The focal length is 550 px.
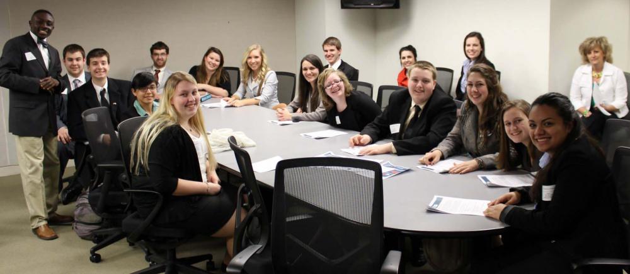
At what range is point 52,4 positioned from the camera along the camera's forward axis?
20.7 ft

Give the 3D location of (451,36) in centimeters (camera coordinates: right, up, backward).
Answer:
(167, 123, -675)

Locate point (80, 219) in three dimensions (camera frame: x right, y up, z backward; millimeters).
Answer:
(-1726, -606, -4078)

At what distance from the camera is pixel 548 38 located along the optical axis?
5613 millimetres

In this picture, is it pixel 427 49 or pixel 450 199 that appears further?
pixel 427 49

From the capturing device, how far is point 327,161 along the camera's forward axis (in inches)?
82.9

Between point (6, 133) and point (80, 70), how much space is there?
1854mm

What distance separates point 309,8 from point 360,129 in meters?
3.91

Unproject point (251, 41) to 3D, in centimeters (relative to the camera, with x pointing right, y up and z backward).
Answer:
(-90, 135, -780)

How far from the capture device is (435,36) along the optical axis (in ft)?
22.9

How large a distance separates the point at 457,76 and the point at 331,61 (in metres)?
1.72

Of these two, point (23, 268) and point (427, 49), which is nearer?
point (23, 268)

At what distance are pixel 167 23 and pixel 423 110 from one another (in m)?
4.56

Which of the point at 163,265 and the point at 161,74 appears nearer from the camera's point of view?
the point at 163,265

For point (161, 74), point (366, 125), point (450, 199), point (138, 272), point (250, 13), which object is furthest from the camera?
point (250, 13)

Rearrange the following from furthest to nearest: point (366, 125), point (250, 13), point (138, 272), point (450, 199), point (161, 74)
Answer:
point (250, 13), point (161, 74), point (366, 125), point (138, 272), point (450, 199)

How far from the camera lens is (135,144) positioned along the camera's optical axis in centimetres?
295

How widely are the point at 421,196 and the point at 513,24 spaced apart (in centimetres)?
403

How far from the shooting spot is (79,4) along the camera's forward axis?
6.50 meters

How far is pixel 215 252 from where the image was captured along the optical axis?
3.81m

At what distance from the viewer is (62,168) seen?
17.4 ft

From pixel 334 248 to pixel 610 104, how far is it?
169 inches

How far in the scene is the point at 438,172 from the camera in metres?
2.96
